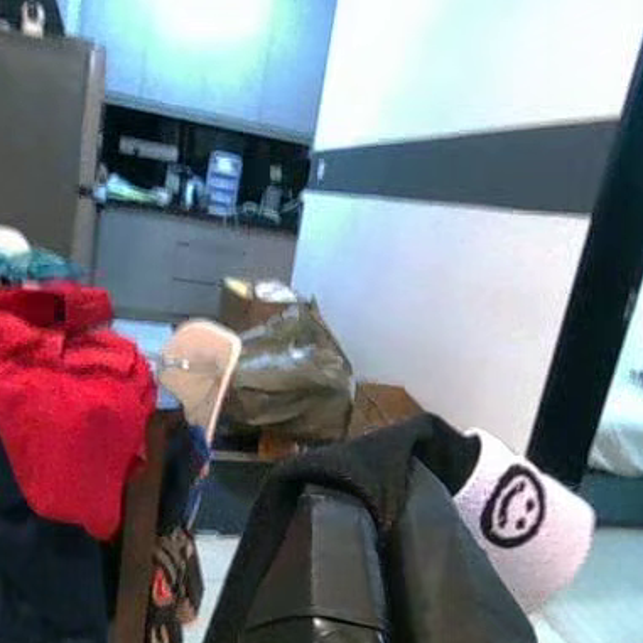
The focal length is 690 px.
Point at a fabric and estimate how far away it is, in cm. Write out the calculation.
Location: (70, 385)
Opposite edges: (1, 433), (150, 373)
Size in the image = sqrt((150 - 1)**2 + (433 - 373)**2) = 161 px
Physical size ~ 17.3 cm
Distance from the camera = focal length * physical size / size in the image = 690 * 17.3 / 161 = 74.1 cm
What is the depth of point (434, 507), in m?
0.087
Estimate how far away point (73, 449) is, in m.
0.672
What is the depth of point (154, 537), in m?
0.830
